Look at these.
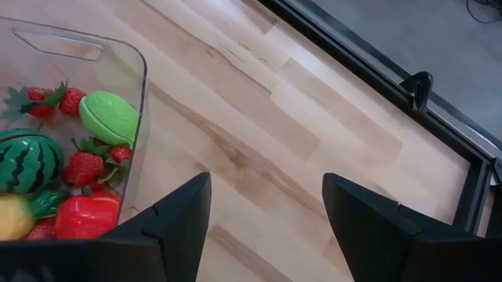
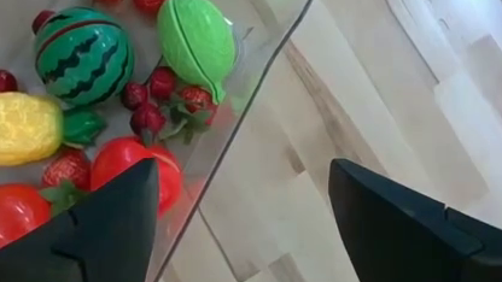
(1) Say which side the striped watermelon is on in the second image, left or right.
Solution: left
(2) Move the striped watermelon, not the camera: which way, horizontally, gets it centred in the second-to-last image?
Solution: right
